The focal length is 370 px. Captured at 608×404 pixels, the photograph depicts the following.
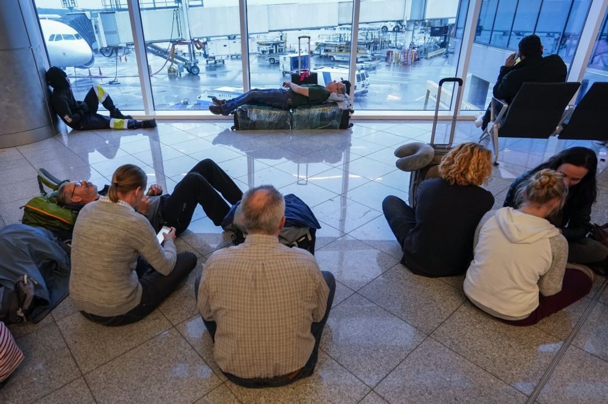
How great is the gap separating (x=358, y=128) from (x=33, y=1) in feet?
16.2

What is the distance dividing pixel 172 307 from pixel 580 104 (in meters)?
4.42

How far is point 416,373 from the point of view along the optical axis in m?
1.74

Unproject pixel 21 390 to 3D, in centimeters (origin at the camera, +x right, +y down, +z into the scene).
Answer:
(-125, 83, 165)

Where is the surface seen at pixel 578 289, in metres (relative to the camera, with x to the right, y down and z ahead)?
(1.43, 0.46, 1.96)

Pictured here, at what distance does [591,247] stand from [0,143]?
6242 mm

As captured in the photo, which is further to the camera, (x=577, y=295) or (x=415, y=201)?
(x=415, y=201)

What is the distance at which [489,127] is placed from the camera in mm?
4574

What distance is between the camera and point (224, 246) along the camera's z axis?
2664mm

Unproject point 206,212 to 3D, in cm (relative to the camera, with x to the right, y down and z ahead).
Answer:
(-72, 8, 276)

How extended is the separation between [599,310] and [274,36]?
5.35m

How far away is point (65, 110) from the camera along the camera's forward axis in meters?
5.13

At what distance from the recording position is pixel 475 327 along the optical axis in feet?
6.54

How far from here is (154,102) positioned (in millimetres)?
6148

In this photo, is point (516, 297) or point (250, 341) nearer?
point (250, 341)

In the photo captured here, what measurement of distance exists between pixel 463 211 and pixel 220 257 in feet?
4.70

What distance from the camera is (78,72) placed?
19.4ft

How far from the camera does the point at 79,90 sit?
5941 millimetres

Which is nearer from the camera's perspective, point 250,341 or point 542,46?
point 250,341

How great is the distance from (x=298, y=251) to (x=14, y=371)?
1484mm

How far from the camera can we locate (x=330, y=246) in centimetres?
271

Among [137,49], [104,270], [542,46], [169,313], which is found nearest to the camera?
[104,270]

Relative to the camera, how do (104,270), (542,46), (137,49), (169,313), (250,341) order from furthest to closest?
(137,49)
(542,46)
(169,313)
(104,270)
(250,341)
